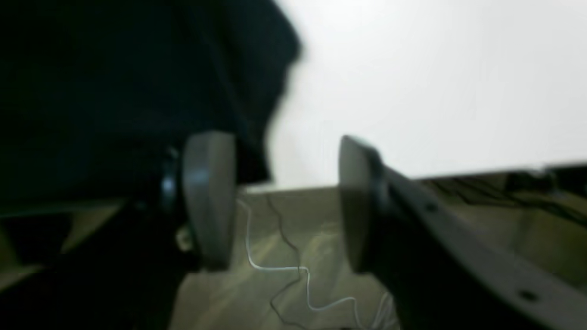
What distance separates the spot at pixel 195,286 from the spot at pixel 441,158 in m? About 1.029 meters
From the camera, how far is the spot at pixel 195,286 in m? About 1.038 meters
Give me the depth of the spot at pixel 289,282. Answer in m. About 1.168 meters
Between the spot at pixel 67,235 and the spot at pixel 460,36, how far is it in m? About 0.969 meters
Give me the range from the camera to the spot at pixel 441,158. Answer in m. About 0.178 meters
Say the depth of the spot at pixel 67,235. Answer in m. About 0.821 meters
